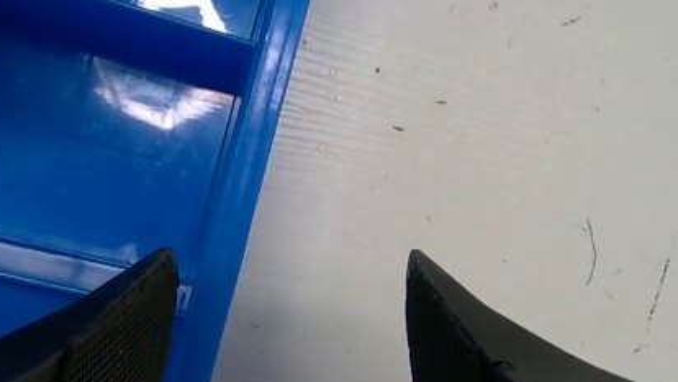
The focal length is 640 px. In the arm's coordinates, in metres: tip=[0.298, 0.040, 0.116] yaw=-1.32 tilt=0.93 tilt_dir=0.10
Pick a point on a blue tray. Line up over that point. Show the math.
Blue tray: at (9, 130)
Going straight down, the gripper lands at: (250, 241)
Offset right in the image ≈ -0.088 m
Offset up in the image ≈ 0.041 m
Image right, in the arm's axes = (cos(yaw), sin(yaw)) = (cos(-1.32), sin(-1.32)) = (0.248, -0.969)
Image up, in the arm's axes = (-sin(yaw), cos(yaw)) = (0.969, 0.248)
Move = offset right · image right + offset up · image up = -0.088 · (0.248, -0.969) + 0.041 · (0.969, 0.248) = (0.018, 0.095) m
New position = tip + move = (0.298, 0.040) + (0.018, 0.095) = (0.316, 0.135) m
Length of the move = √(0.018² + 0.095²) = 0.097 m
Lined up to begin with (within 0.02 m)? 0.097 ≥ 0.02, so no
